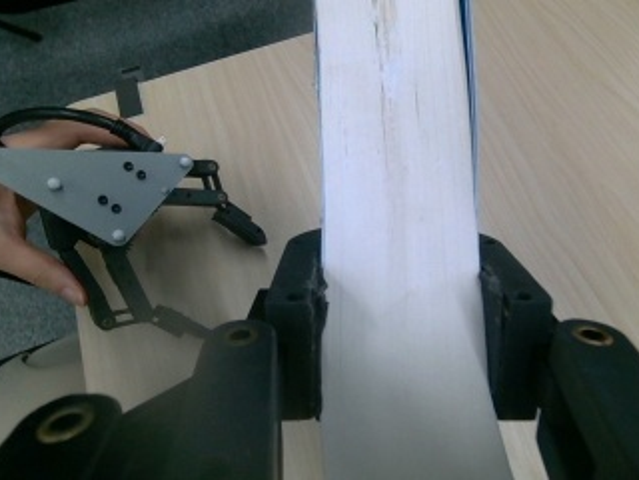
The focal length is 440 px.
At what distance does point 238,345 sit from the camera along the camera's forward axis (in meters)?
0.069

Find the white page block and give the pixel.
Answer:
(400, 201)

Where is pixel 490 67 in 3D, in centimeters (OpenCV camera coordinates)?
(15.9, -16.1, 39.1)

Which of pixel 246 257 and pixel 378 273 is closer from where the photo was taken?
pixel 378 273

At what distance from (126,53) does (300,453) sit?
4.643 feet

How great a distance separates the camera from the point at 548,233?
32.8cm

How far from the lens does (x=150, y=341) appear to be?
0.330 meters

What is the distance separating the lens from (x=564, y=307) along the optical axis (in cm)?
30.5

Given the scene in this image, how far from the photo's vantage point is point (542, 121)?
366 millimetres

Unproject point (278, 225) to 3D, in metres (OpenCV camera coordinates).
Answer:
(-0.032, -0.012, 0.357)

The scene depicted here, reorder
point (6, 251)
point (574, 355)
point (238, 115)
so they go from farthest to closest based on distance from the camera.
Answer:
point (238, 115) > point (6, 251) > point (574, 355)

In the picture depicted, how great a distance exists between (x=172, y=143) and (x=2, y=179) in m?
0.203

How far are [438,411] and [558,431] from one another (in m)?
0.021

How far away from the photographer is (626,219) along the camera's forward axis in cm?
32.6

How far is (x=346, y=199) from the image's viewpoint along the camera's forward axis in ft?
0.294

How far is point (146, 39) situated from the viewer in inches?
54.49

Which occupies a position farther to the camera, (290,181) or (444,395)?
(290,181)

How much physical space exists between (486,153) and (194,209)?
0.819ft
